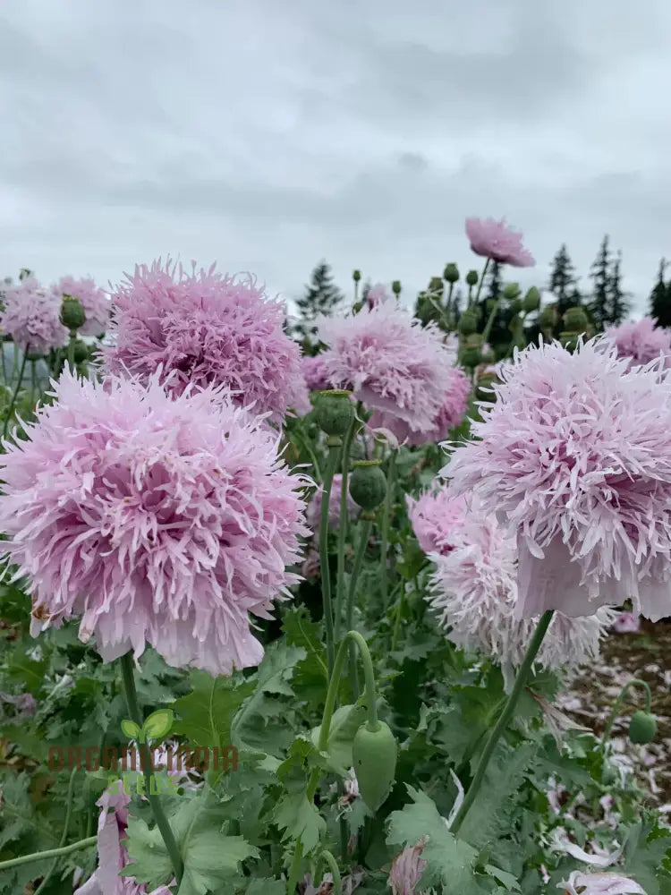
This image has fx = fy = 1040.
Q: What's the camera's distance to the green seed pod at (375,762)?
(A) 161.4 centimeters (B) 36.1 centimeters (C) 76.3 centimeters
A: (B) 36.1 centimeters
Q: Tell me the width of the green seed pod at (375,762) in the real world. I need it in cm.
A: 1.4 centimeters
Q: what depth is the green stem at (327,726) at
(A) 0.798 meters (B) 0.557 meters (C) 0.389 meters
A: (C) 0.389 meters
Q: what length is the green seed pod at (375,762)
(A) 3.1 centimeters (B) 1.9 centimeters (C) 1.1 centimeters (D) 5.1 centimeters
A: (A) 3.1 centimeters
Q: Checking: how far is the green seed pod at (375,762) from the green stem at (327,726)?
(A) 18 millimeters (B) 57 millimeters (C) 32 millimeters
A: (C) 32 millimeters
